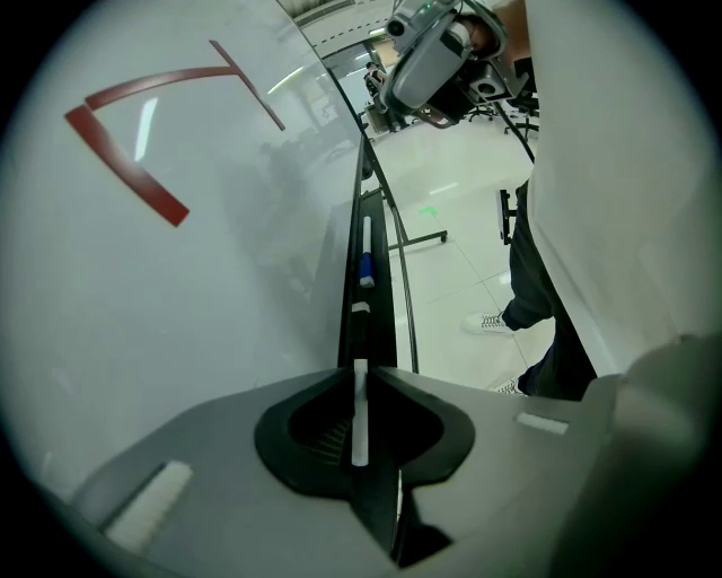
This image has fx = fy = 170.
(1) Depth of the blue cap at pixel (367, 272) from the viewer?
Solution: Around 174 mm.
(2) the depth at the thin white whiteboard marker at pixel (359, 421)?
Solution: Looks like 101 mm.
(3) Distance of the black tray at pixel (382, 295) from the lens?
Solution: About 161 mm.
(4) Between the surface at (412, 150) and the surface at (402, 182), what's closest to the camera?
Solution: That's the surface at (402, 182).
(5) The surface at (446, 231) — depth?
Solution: 1215 mm.
